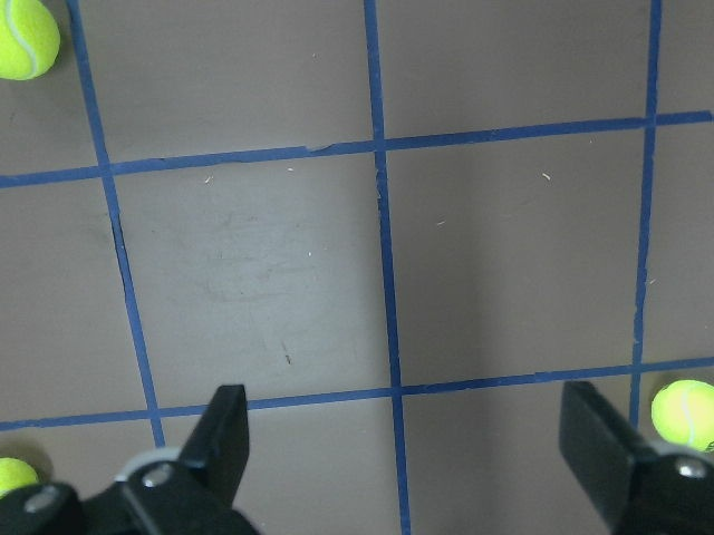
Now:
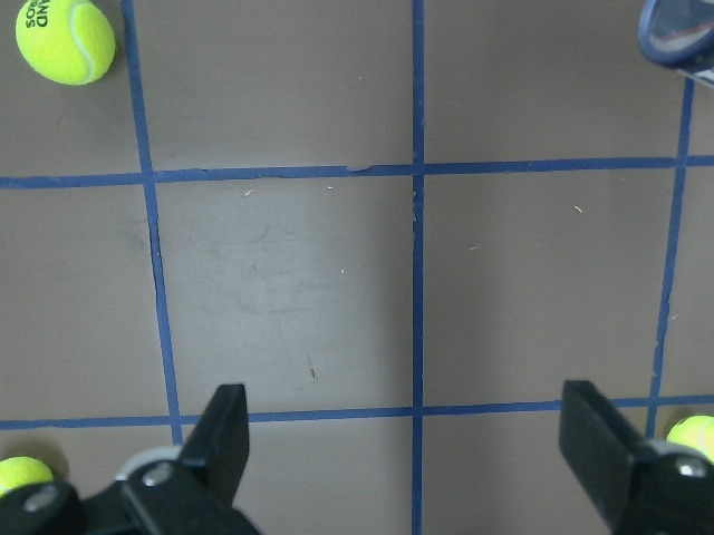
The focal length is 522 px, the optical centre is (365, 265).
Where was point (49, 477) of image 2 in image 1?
[33, 477]
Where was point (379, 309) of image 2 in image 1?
[350, 290]
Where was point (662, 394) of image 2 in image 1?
[644, 360]
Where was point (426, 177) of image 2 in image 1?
[388, 153]
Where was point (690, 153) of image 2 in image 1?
[658, 111]
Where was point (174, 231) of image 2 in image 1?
[137, 223]
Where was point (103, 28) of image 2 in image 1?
[44, 19]
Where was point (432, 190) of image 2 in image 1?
[395, 165]
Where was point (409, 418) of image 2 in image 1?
[389, 399]
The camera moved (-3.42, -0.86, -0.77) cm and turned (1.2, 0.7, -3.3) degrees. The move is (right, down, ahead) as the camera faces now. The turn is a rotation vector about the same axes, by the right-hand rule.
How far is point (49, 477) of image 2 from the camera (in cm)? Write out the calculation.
Same point in image 1: (33, 477)
Lens distortion: small
With the camera's turn undone = (33, 477) rotated by (-1.2, -0.7, 3.3) degrees = (9, 472)
Disparity in x = 9 - 49 = -40 px
Pixels from centre = 9 - 365 = -356 px
Depth = (focal length × move right - pixels from centre × move ahead) / disparity = (522 × (-3.42) - (-356) × (-0.77)) / (-40) = (-1785.24 - 274.12) / (-40) = -2059.36 / (-40) = 51.5 cm
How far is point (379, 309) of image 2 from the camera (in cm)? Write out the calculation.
Same point in image 1: (350, 290)
Lens distortion: small
With the camera's turn undone = (350, 290) rotated by (-1.2, -0.7, 3.3) degrees = (342, 300)
Disparity in x = 342 - 379 = -37 px
Pixels from centre = 342 - 365 = -23 px
Depth = (focal length × move right - pixels from centre × move ahead) / disparity = (522 × (-3.42) - (-23) × (-0.77)) / (-37) = (-1785.24 - 17.71) / (-37) = -1802.95 / (-37) = 48.7 cm
